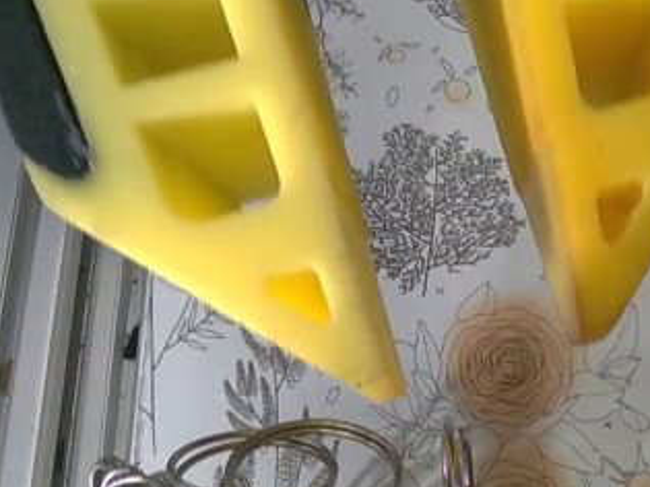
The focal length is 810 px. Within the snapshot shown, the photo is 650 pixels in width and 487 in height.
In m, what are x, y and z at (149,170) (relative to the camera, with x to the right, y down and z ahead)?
(-0.015, -0.006, 0.075)

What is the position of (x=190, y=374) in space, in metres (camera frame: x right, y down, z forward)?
(-0.040, 0.040, 0.254)

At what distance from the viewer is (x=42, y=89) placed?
0.07 metres

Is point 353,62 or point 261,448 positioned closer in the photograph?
point 261,448

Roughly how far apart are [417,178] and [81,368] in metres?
0.12

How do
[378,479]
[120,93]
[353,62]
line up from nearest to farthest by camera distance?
1. [120,93]
2. [378,479]
3. [353,62]

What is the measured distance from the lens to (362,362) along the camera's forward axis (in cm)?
7.8

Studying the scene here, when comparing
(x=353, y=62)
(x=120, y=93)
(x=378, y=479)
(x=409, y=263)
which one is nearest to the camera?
(x=120, y=93)

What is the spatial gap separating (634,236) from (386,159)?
0.20 meters

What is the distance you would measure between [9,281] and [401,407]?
0.13 meters

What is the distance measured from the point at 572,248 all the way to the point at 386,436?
0.564 ft

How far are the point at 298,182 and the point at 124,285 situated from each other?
20.9 centimetres

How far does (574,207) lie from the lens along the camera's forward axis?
73mm

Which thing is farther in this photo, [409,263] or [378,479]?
[409,263]

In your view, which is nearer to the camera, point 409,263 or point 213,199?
point 213,199

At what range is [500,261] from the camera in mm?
253

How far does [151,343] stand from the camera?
0.848 ft

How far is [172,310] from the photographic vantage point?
262mm

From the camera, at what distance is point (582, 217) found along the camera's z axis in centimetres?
7.3

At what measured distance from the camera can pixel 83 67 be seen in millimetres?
74

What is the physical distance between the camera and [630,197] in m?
0.07

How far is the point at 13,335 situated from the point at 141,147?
0.699 ft

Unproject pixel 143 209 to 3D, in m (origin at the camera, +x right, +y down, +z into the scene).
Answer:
(-0.016, -0.003, 0.076)
